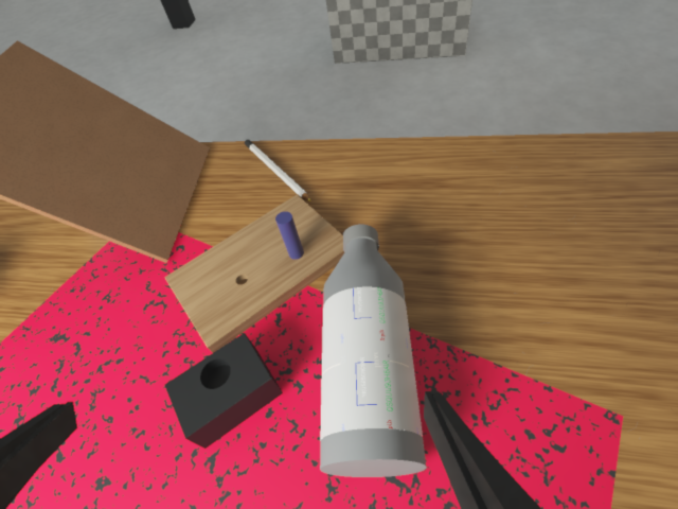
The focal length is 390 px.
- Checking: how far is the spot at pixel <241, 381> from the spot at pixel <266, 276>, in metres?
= 0.10
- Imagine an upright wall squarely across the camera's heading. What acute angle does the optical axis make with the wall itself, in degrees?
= 38
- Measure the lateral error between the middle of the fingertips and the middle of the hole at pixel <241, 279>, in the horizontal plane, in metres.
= 0.18
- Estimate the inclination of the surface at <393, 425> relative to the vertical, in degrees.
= 63
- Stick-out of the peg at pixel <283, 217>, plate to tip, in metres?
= 0.05
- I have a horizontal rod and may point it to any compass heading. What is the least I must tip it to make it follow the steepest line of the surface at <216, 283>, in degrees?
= 0
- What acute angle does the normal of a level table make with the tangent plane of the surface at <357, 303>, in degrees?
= 85
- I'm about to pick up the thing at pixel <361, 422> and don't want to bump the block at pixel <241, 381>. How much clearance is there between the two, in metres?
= 0.03
